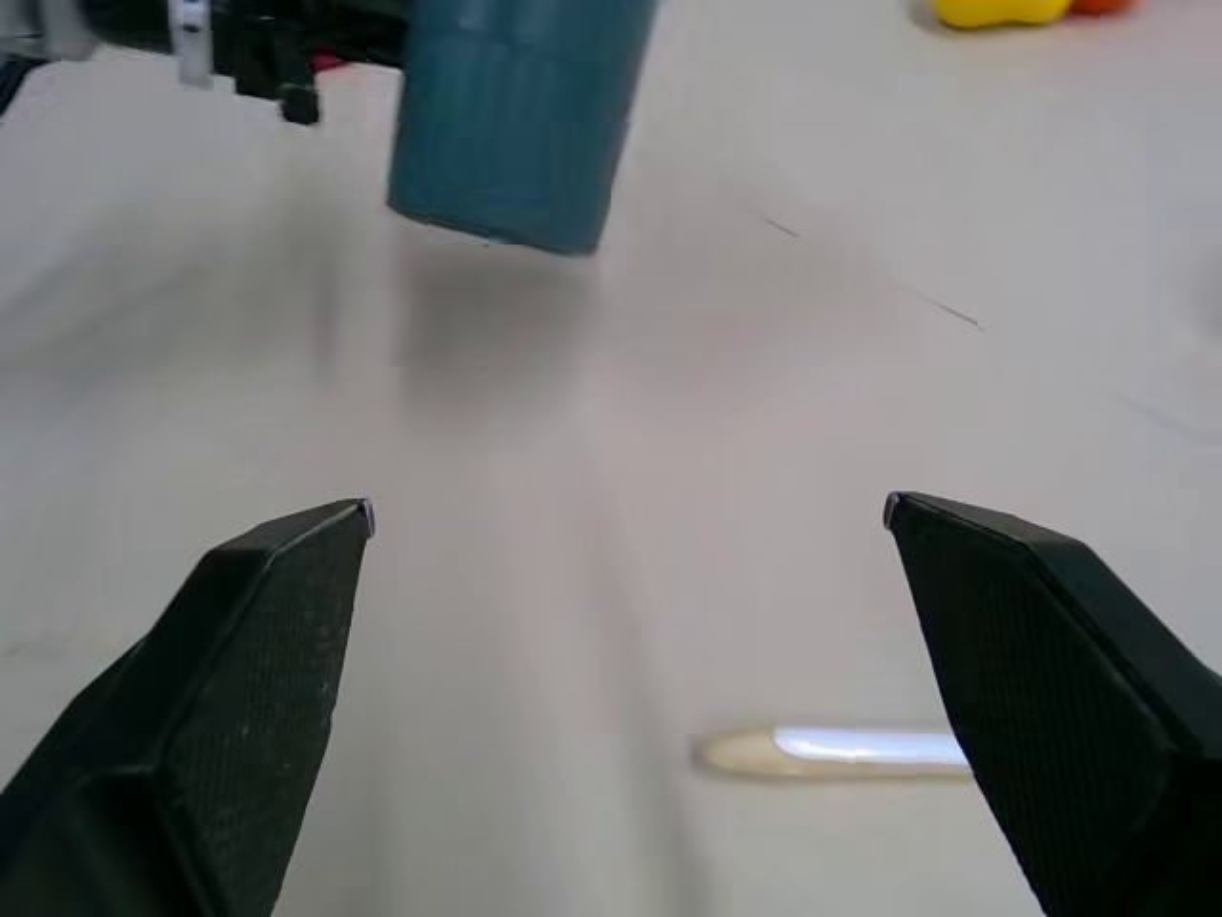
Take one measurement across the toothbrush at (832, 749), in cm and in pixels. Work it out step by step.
Actual span ≈ 1.3 cm
Opposite edges: (832, 728), (832, 780)
Span in the image = 780 - 728 = 52 px
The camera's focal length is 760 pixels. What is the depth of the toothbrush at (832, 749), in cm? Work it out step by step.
Distance = focal length · actual span / span in the image = 760 · 1.3 / 52 = 19.0 cm
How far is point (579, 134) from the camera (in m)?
0.214
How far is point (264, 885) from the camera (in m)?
0.069
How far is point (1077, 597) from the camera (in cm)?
6.7
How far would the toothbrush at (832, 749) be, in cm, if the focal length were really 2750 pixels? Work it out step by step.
Distance = focal length · actual span / span in the image = 2750 · 1.3 / 52 = 68.8 cm
